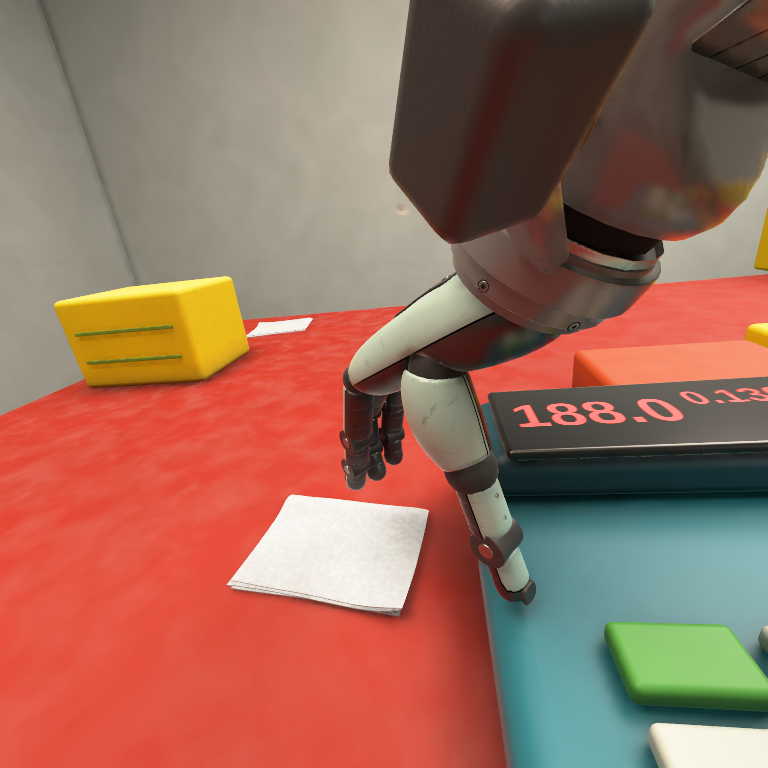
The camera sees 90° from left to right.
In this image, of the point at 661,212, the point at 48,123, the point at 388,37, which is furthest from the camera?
the point at 48,123

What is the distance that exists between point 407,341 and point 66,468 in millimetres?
480

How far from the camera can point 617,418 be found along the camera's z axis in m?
0.245

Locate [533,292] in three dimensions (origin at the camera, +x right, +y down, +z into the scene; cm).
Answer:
(4.1, -2.5, 10.6)

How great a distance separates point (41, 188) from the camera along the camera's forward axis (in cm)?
214.5

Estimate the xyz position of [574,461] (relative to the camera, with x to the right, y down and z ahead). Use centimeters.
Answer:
(11.1, 4.5, 22.4)

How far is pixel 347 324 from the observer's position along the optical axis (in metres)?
0.972

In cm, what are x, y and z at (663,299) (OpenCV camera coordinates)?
(61.2, -18.5, 84.4)

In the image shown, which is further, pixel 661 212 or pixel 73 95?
pixel 73 95

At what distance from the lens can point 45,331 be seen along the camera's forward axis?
2126mm

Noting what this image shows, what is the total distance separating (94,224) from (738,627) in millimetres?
3244

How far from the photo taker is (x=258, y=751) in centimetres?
17.1

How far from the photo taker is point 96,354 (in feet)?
2.207

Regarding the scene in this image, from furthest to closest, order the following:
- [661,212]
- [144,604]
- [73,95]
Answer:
[73,95], [144,604], [661,212]

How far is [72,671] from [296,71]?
2.726 meters

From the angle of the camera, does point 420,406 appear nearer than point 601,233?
No

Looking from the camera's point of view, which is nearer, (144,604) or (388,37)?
(144,604)

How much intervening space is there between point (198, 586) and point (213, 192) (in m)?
2.751

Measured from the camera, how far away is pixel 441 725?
0.567ft

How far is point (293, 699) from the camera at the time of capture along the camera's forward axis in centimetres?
18.9

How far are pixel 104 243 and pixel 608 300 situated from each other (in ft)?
10.503

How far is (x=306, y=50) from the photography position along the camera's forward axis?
2.102 metres

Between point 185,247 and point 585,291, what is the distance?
9.888 feet
